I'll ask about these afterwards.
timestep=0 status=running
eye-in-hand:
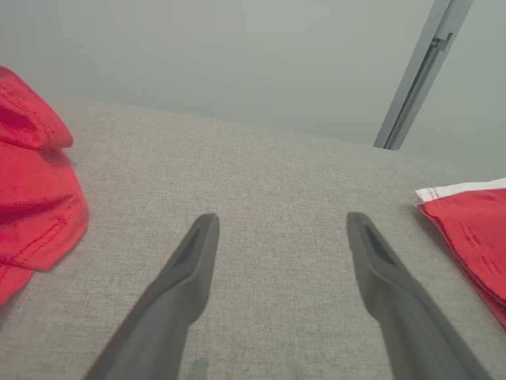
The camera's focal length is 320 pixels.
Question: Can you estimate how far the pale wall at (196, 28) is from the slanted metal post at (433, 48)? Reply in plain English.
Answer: Looks like 45.4 centimeters.

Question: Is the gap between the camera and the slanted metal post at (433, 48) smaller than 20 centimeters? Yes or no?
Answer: no

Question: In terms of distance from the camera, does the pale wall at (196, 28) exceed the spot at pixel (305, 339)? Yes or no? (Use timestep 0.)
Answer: yes

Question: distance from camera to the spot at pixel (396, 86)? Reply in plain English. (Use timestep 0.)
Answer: Somewhere near 64.1 centimeters.

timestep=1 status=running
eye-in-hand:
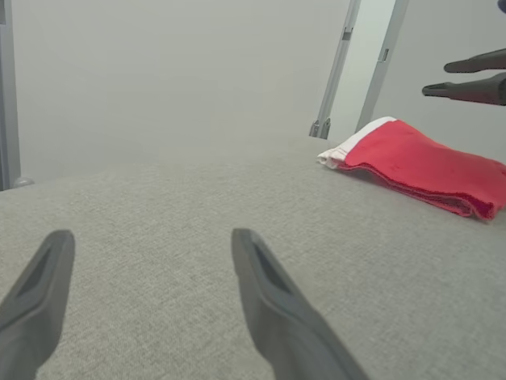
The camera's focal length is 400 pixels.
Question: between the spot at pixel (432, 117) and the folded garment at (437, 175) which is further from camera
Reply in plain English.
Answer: It's the spot at pixel (432, 117).

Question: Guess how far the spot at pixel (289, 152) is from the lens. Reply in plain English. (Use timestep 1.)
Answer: Somewhere near 48.5 centimeters.

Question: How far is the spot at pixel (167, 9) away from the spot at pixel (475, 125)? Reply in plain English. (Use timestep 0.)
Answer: Roughly 68.3 centimeters.

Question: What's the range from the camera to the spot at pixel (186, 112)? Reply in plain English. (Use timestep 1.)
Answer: 82.9 centimeters from the camera.

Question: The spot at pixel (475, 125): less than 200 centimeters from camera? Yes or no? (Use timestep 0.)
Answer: yes

